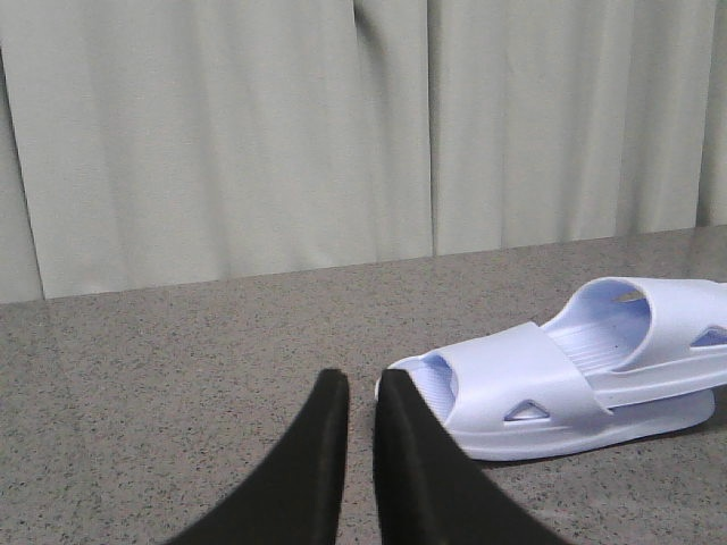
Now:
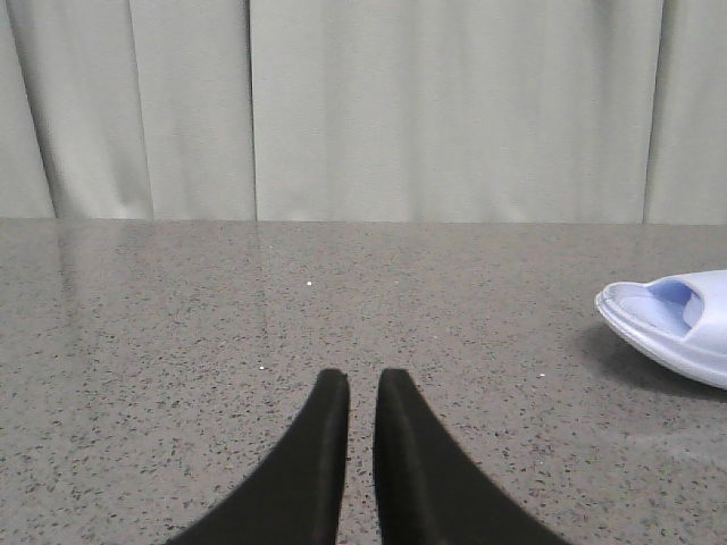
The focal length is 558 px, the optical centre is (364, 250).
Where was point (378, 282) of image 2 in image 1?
[180, 372]
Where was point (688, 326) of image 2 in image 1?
[453, 399]
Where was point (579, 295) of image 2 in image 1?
[374, 357]
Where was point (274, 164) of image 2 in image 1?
[55, 238]
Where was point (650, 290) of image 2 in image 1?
[424, 360]
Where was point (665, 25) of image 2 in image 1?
[431, 81]
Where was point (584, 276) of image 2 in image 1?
[379, 331]
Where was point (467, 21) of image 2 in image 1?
[249, 81]
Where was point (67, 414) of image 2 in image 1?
out of view
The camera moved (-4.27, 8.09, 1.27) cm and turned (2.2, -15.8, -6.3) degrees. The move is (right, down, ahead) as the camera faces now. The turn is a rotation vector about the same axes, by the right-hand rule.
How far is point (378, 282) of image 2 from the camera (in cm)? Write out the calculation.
In image 1: (180, 372)
Lens distortion: small
Corrected for the turn = (180, 372) rotated by (-2.2, 15.8, 6.3) degrees = (326, 376)
Parallax in y = 376 - 282 = 94 px
Pixels from centre = 376 - 250 = 126 px
Depth = (focal length * move down - pixels from centre * move ahead) / parallax = (558 * 8.09 - 126 * 1.27) / 94 = (4514.22 - 160.02) / 94 = 4354.2 / 94 = 46.3 cm
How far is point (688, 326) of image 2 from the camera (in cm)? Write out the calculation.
In image 1: (453, 399)
Lens distortion: small
Corrected for the turn = (453, 399) rotated by (-2.2, 15.8, 6.3) degrees = (604, 455)
Parallax in y = 455 - 326 = 129 px
Pixels from centre = 455 - 250 = 205 px
Depth = (focal length * move down - pixels from centre * move ahead) / parallax = (558 * 8.09 - 205 * 1.27) / 129 = (4514.22 - 260.35) / 129 = 4253.87 / 129 = 33.0 cm
